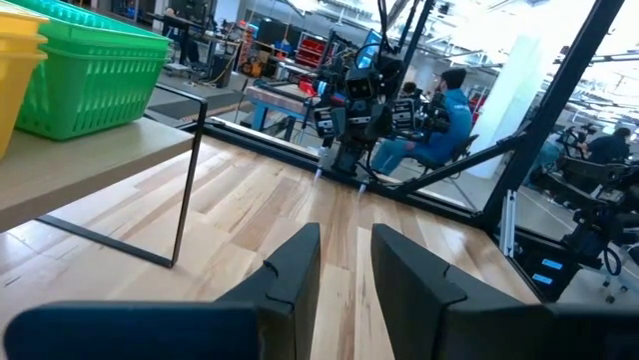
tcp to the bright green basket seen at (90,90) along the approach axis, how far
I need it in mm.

103 millimetres.

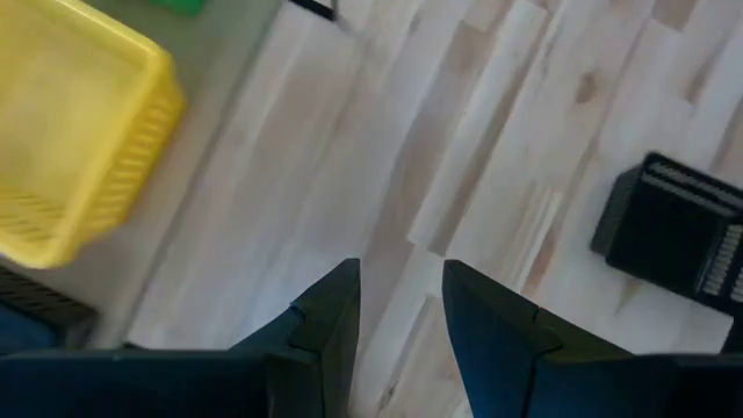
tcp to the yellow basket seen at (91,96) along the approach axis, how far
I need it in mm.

141 millimetres.

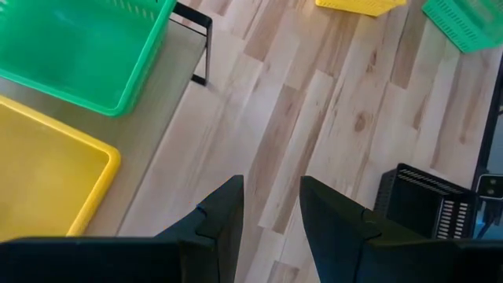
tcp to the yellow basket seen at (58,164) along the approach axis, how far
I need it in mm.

109 millimetres.

